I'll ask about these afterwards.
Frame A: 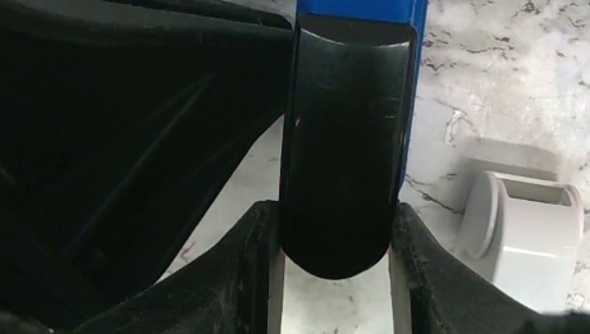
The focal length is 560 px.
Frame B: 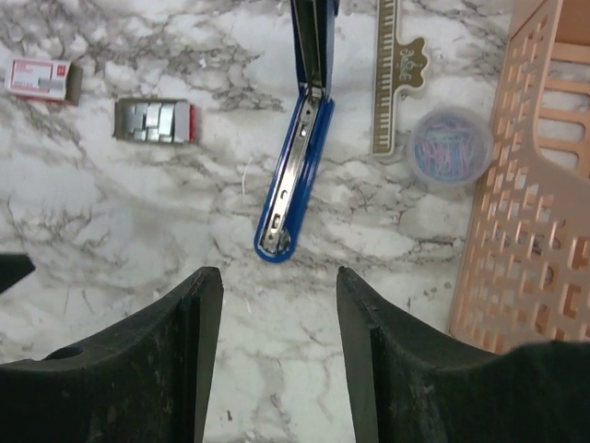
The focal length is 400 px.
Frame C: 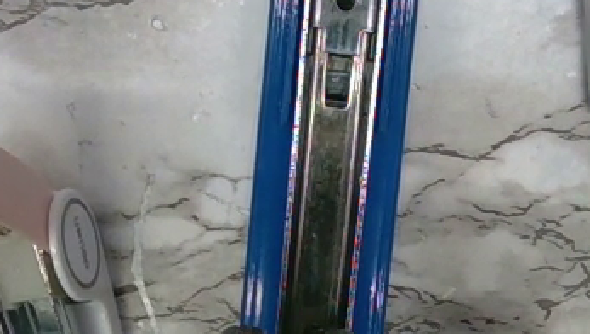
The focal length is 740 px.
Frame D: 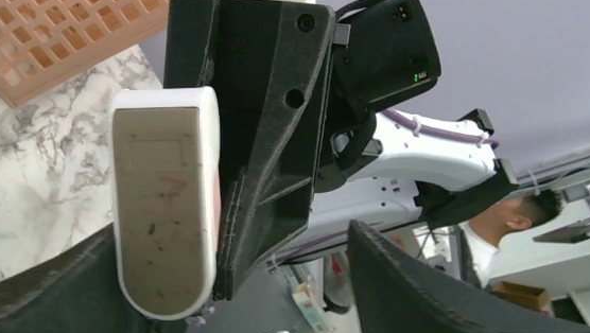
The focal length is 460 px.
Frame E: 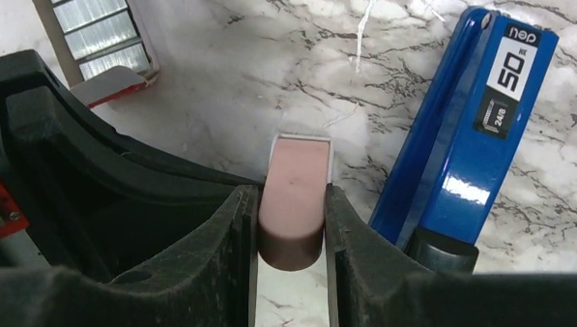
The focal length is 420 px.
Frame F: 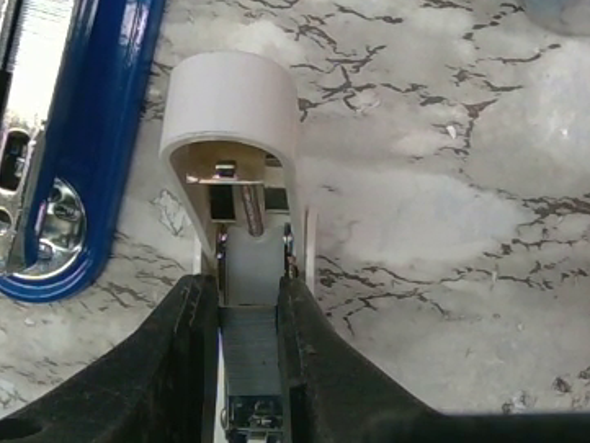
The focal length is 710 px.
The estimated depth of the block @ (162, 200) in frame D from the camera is 5 inches.
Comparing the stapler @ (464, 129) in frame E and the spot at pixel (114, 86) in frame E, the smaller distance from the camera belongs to the stapler @ (464, 129) in frame E.
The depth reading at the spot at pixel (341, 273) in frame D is 58 inches.
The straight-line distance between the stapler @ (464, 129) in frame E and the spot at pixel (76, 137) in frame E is 5 inches.
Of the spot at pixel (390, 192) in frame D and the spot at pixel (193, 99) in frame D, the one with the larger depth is the spot at pixel (390, 192) in frame D.
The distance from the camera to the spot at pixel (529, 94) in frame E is 6 inches.
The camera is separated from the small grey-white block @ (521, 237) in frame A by 6 inches.
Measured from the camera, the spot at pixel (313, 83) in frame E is 8 inches away.
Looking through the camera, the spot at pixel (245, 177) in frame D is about 7 inches away.
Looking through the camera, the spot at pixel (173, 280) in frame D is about 5 inches away.
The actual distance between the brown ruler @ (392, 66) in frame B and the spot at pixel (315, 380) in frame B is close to 11 inches.
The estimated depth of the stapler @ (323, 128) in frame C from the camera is 6 inches.
